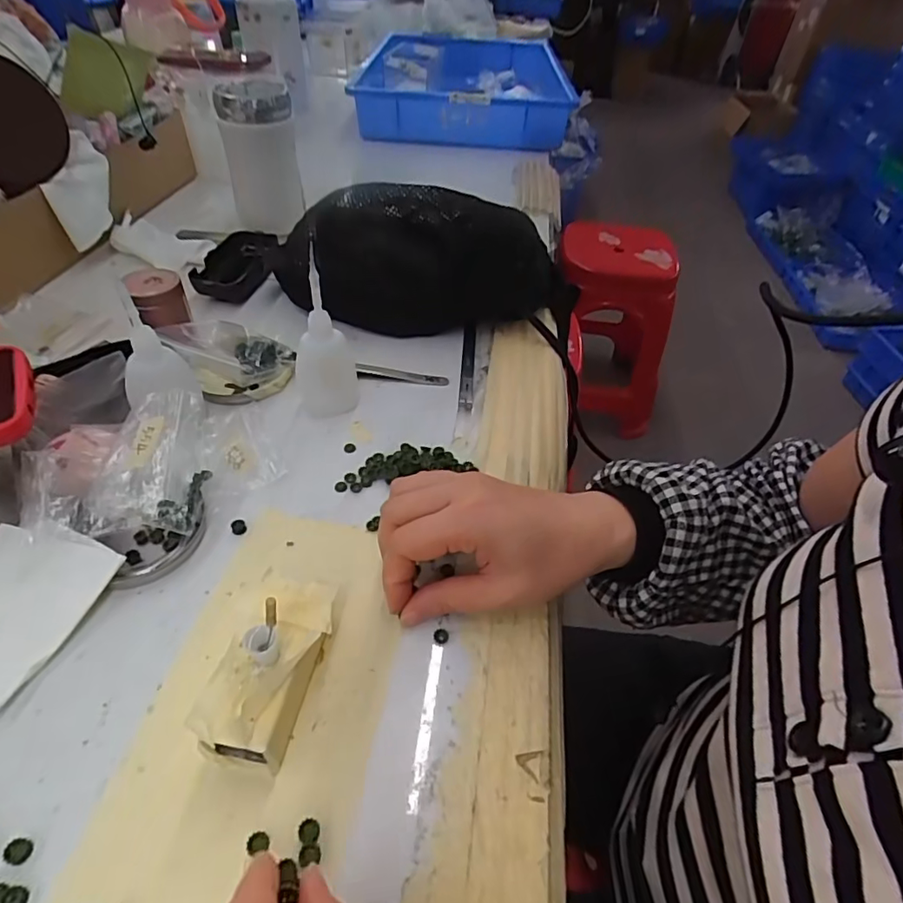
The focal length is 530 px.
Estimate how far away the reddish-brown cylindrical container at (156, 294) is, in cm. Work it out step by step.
Endpoints: (148, 267), (166, 326)
Actual size ≈ 4.9 cm
Apparent size = √((166 − 148)² + (326 − 267)²) = 62 px
Depth = focal length × actual size / apparent size = 530 × 4.9 / 62 = 41.9 cm
